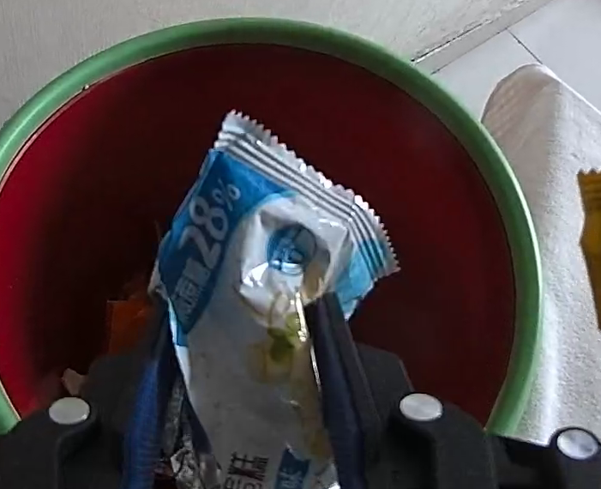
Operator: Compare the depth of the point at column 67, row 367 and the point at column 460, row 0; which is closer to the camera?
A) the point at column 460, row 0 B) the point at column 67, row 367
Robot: B
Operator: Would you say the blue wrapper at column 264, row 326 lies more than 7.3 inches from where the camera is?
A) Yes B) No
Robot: B
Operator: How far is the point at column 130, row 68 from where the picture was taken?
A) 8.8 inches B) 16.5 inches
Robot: A
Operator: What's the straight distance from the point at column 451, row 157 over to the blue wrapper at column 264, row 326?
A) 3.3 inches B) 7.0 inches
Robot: B
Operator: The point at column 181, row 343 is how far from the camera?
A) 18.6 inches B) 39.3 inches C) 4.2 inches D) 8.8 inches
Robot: C
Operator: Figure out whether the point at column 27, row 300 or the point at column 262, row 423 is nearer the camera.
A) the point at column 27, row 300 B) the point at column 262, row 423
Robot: B
